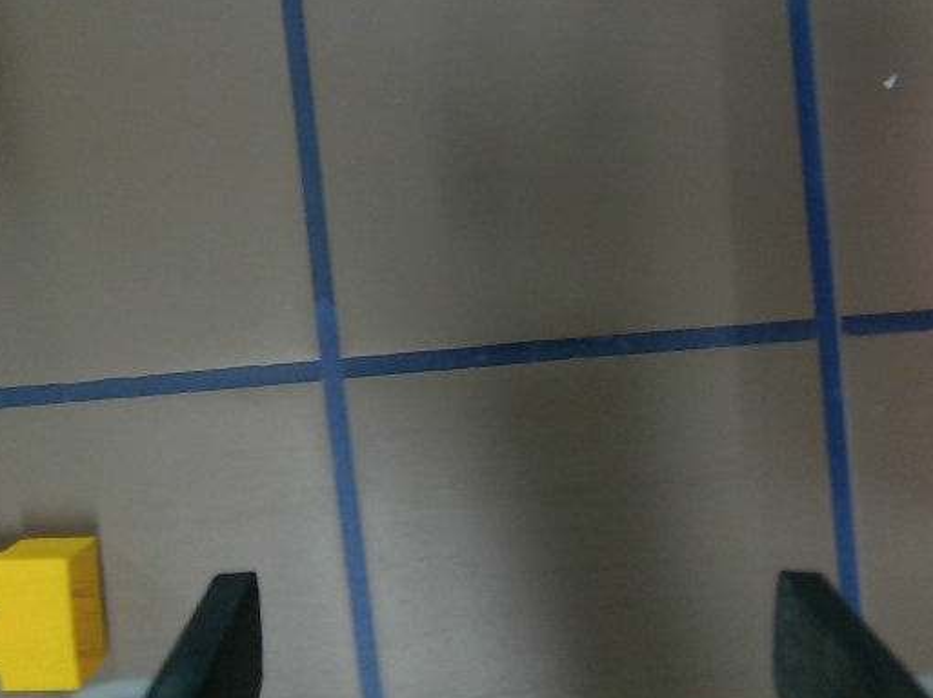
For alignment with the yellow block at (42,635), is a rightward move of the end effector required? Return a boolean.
false
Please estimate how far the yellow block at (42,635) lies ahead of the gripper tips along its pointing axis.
around 21.8cm
